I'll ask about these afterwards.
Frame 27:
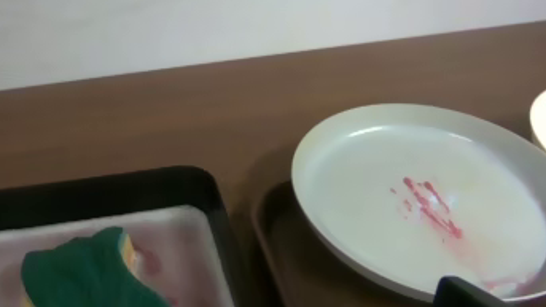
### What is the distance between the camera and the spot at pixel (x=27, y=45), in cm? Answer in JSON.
{"answer_cm": 54.6}

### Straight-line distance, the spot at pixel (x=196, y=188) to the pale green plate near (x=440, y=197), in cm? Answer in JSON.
{"answer_cm": 17.3}

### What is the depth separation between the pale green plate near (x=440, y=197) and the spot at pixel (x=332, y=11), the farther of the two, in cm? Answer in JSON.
{"answer_cm": 26.7}

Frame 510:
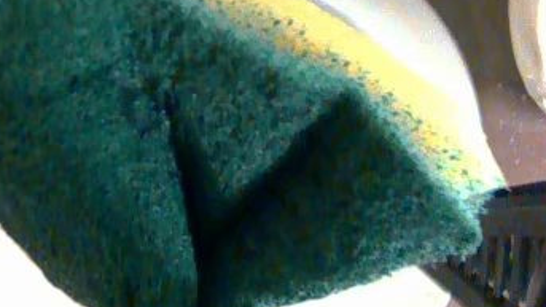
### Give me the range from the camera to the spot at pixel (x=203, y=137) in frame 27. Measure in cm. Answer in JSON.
{"answer_cm": 48.0}

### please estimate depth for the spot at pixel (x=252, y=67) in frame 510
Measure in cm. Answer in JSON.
{"answer_cm": 6.5}

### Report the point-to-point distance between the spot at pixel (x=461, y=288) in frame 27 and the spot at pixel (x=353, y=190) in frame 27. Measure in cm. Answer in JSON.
{"answer_cm": 29.8}

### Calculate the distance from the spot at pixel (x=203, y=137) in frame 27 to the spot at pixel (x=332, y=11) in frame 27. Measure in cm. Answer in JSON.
{"answer_cm": 27.9}

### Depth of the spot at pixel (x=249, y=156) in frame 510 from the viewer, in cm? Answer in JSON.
{"answer_cm": 6.9}

